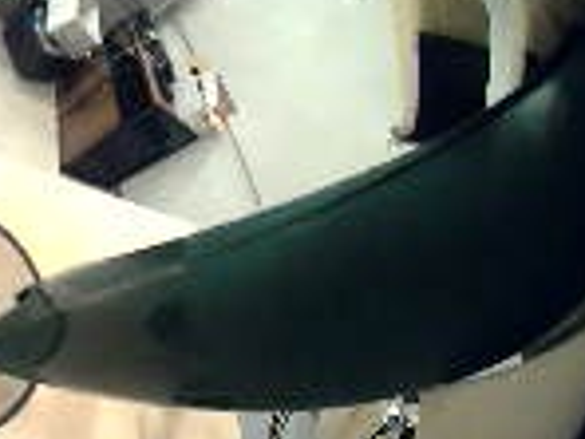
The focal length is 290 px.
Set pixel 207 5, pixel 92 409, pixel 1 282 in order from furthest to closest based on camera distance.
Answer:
1. pixel 207 5
2. pixel 92 409
3. pixel 1 282

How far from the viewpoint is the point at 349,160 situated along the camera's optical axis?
1.406 metres

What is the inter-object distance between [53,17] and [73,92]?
48.0 cm

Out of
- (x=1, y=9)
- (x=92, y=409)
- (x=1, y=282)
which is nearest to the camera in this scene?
(x=1, y=282)

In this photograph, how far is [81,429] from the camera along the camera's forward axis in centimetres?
31.9

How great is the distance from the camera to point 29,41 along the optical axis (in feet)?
3.234

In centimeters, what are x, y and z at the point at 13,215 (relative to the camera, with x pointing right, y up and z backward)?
(-39.3, -0.6, -29.9)

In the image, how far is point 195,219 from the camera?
1.483 metres

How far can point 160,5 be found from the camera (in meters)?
1.640

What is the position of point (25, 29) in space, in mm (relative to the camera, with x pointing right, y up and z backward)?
(-1332, 1108, -960)

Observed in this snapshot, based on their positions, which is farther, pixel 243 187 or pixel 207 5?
pixel 207 5

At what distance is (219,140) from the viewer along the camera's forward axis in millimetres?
1542

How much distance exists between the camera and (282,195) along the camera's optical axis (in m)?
1.433

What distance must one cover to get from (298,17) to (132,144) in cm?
119.8

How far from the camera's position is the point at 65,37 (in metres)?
1.076

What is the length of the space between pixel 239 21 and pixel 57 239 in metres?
1.797

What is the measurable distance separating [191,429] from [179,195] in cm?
117.8

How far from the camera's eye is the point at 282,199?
1.431m

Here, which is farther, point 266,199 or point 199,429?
point 266,199

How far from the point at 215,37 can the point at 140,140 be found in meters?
0.880

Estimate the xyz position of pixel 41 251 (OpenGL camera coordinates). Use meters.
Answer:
(-0.366, -0.063, -0.340)

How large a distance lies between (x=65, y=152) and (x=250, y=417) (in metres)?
1.642
